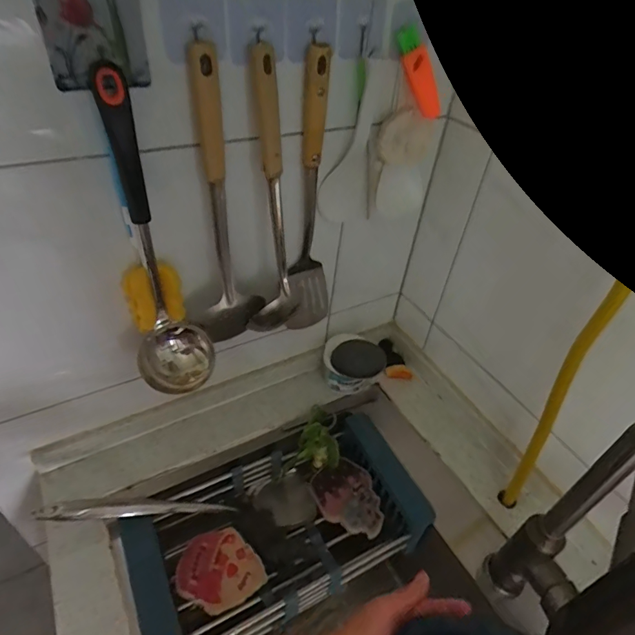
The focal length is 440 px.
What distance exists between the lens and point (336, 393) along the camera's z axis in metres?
0.733

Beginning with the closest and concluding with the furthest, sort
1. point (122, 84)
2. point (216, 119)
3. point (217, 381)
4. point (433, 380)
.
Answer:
1. point (122, 84)
2. point (216, 119)
3. point (217, 381)
4. point (433, 380)

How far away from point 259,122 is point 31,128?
20.2 centimetres

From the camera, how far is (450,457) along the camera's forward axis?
2.234 feet

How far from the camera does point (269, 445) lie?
0.660 m

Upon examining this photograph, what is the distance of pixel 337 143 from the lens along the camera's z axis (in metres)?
0.517

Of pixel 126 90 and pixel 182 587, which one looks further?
pixel 182 587

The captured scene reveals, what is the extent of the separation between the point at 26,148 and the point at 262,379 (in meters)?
0.473

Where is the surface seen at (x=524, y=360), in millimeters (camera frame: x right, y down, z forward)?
(298, 62, 630)

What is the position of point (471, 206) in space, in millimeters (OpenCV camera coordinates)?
(210, -151, 598)

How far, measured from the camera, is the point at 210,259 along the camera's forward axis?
0.542 m

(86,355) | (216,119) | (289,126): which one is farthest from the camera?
(86,355)

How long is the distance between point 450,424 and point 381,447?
12.7 cm

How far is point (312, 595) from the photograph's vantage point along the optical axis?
54.2cm

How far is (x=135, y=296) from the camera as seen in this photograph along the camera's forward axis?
482 mm

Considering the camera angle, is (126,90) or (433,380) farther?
(433,380)

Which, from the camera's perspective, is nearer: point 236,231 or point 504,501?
point 236,231

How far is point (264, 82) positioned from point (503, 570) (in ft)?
1.986

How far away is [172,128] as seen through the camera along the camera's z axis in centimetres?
41.4

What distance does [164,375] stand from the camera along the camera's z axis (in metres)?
0.499

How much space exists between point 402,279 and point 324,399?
25.2 centimetres

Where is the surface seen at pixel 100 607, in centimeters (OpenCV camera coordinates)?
(-24.4, 32.6, 49.1)

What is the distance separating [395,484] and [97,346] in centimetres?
45.2
